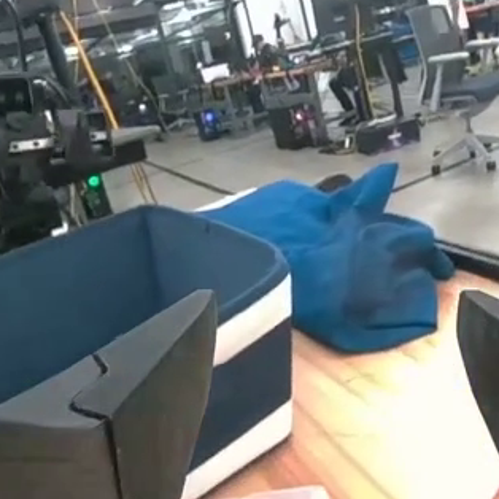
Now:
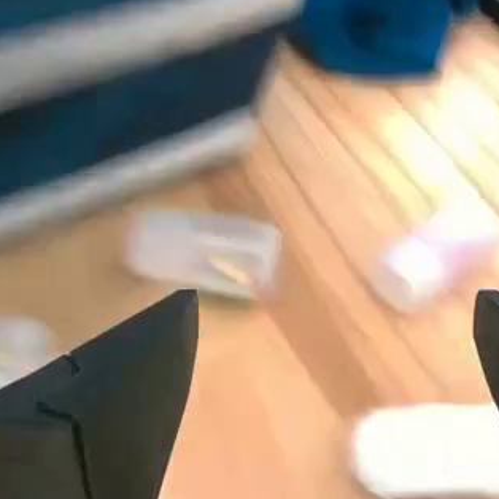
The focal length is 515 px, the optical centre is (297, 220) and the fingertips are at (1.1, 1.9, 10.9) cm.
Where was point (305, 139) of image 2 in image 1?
[337, 407]
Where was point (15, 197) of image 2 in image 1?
out of view
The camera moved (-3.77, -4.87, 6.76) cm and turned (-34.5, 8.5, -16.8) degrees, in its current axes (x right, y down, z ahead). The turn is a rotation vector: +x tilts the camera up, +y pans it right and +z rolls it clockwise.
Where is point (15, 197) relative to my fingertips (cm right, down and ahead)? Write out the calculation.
Same point in image 1: out of view, so can't triangulate
Depth ≈ 21.9 cm
Right of the camera = (x − centre x) × depth ÷ focal length = (15 − 297) × 21.9 ÷ 515 = -12.0 cm
Down from the camera = (y − centre y) × depth ÷ focal length = (197 − 220) × 21.9 ÷ 515 = -1.0 cm
From the fingertips = (right, down, depth) − fingertips = (-12.0, -1.0, 21.9) − (1.1, 1.9, 10.9) = (-13.1, -2.9, 11.0) cm
If I closed now, would that point be between the fingertips? no
